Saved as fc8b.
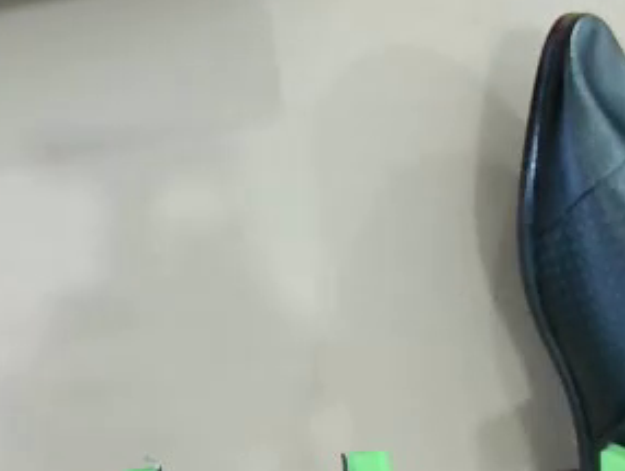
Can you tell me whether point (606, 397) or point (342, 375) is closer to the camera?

point (606, 397)

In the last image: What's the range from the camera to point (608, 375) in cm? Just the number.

30.7

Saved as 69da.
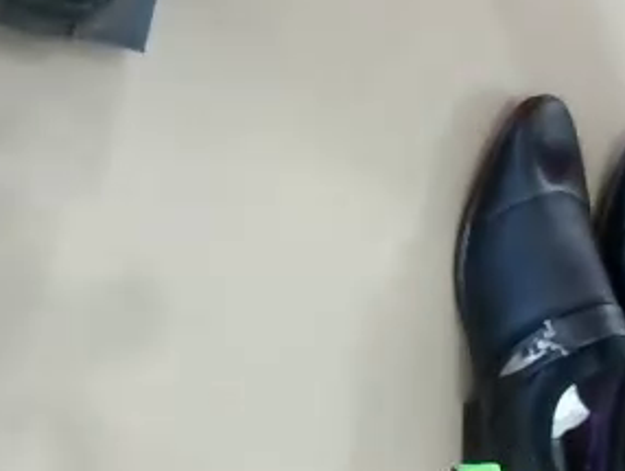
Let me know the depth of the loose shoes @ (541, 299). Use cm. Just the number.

46.8

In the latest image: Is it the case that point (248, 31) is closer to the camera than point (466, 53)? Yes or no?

yes

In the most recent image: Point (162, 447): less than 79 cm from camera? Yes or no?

yes

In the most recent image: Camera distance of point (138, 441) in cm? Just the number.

41.4

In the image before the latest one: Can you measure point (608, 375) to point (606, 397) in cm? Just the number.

1.0

